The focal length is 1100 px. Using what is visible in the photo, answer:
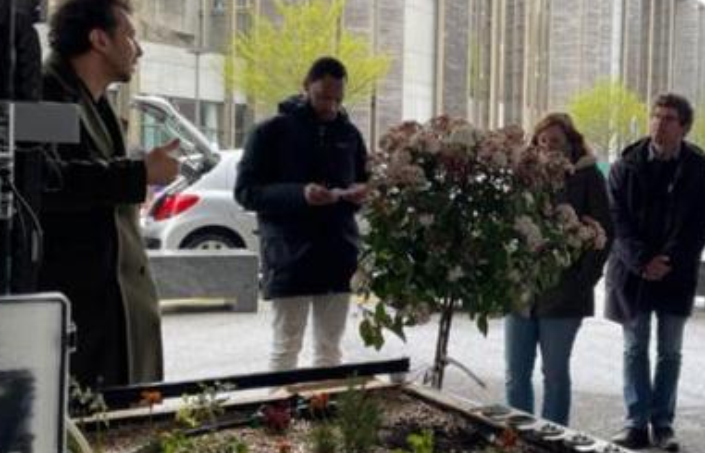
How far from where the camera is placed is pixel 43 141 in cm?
140

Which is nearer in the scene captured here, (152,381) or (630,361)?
(152,381)

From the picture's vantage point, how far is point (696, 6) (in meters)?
65.4

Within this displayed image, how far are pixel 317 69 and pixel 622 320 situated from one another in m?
1.95

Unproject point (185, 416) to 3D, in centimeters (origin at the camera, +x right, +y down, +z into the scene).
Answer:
(-38, 44, 259)

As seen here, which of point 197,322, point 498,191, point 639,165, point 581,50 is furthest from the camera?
point 581,50

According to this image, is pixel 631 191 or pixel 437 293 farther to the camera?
pixel 631 191

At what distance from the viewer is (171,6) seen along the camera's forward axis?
30844mm

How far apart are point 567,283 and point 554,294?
74 mm

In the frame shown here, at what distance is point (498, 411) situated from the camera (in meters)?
2.70

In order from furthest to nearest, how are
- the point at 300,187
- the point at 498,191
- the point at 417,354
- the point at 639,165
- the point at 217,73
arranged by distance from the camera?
1. the point at 217,73
2. the point at 417,354
3. the point at 639,165
4. the point at 300,187
5. the point at 498,191

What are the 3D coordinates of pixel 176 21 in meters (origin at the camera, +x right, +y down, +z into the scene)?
(-4.79, -5.64, 30.90)

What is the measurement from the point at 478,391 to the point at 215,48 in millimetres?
26014

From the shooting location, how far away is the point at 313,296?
4.48 m

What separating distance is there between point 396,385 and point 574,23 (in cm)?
4591

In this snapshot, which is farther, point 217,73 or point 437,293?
point 217,73

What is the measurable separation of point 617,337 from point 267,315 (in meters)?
3.06

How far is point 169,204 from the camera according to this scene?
1157 cm

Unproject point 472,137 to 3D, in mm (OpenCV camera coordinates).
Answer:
(302, -223, 2741)

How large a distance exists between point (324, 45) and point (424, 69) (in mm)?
8856

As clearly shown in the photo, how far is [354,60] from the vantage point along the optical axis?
90.8ft

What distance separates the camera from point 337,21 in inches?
1101

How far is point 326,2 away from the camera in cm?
2856
